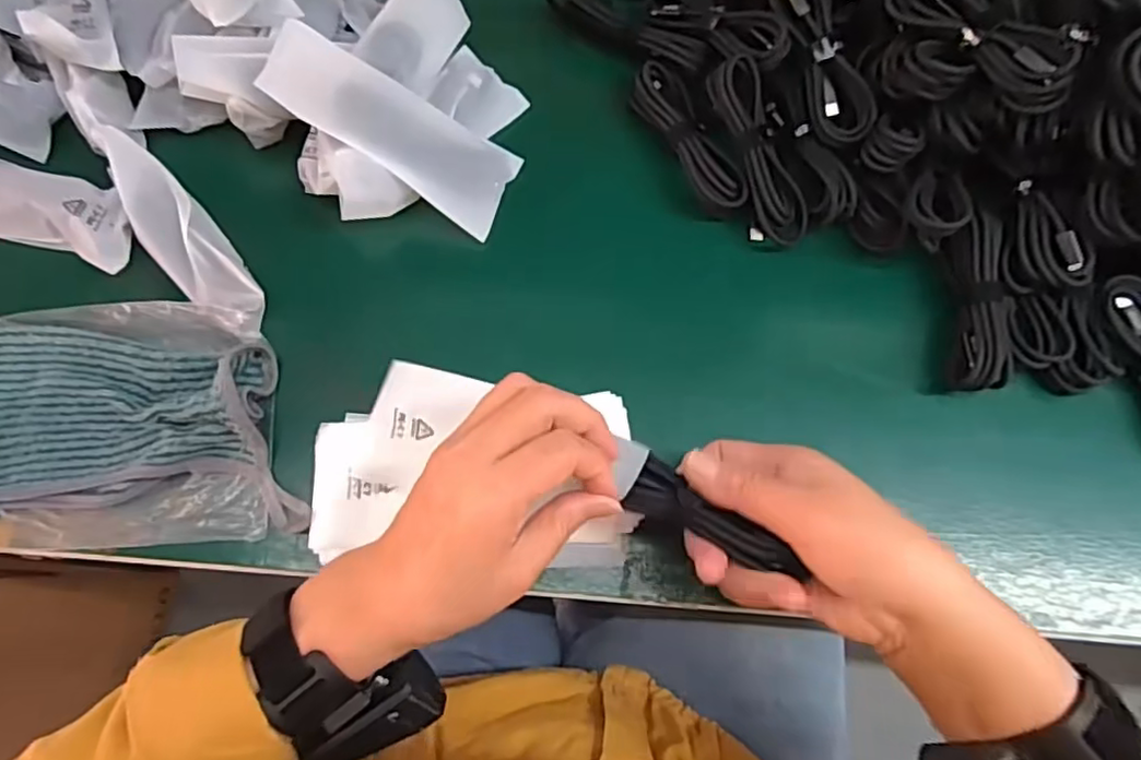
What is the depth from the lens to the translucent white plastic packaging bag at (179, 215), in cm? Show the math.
Edges: (94, 132), (259, 330)
Actual size parallel to the image plane ≈ 15.6 cm
Apparent size = √((259 - 94)² + (330 - 132)²) = 258 px
Focal length ≈ 690 px
Depth = focal length · actual size / apparent size = 690 · 15.6 / 258 = 41.7 cm
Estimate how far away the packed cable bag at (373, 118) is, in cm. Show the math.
Edges: (268, 57), (500, 201)
Actual size parallel to the image plane ≈ 16.6 cm
Apparent size = √((500 - 268)² + (201 - 57)²) = 273 px
Depth = focal length · actual size / apparent size = 690 · 16.6 / 273 = 42.0 cm
